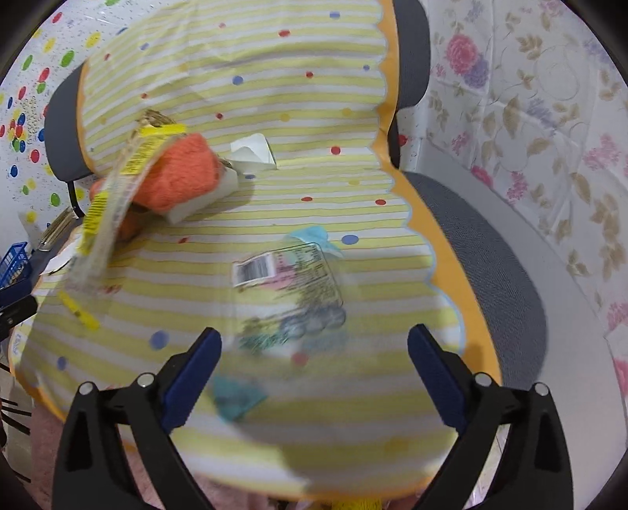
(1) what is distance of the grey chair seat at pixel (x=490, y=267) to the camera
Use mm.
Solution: 167 millimeters
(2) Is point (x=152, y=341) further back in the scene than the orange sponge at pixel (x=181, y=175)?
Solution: No
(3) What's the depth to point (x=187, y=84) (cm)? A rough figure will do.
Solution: 24 centimeters
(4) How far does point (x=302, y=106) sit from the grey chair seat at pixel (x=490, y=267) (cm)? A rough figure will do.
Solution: 31 centimeters
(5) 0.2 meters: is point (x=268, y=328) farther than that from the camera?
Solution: No
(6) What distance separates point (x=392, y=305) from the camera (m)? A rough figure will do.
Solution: 0.16 meters
